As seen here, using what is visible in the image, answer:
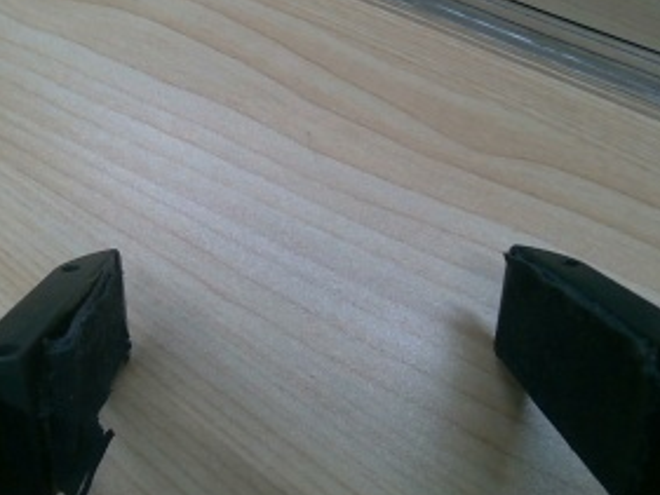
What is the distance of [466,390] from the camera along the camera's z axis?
0.10 meters

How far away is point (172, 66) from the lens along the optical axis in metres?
0.14

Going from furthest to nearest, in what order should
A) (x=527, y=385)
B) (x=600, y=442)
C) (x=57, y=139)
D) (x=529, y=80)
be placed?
(x=529, y=80)
(x=57, y=139)
(x=527, y=385)
(x=600, y=442)

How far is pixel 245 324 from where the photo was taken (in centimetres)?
10.4

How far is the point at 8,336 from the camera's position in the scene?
0.06m

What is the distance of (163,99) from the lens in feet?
0.43

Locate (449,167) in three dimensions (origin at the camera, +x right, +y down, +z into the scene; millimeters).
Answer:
(29, -20, 129)

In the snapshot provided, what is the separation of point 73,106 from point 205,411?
0.09 meters

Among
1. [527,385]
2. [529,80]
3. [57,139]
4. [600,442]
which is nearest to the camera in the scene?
[600,442]

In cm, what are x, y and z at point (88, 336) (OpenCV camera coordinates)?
(-3.3, 1.2, 6.6)

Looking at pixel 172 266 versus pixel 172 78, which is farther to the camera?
pixel 172 78

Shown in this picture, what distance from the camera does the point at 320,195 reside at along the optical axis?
121mm

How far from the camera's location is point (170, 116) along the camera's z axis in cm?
12.9

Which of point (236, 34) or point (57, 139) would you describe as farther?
point (236, 34)

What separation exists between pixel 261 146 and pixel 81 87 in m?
0.05

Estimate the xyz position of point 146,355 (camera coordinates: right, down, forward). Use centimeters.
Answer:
(-3.7, 2.2, 9.9)

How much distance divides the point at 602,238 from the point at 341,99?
0.07m

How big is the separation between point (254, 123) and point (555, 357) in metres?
0.09

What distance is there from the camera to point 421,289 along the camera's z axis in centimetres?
11.2

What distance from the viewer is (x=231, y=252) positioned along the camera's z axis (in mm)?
112

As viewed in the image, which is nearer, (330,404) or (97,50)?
(330,404)

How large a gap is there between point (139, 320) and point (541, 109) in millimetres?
115

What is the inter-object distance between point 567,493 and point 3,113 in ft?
0.50
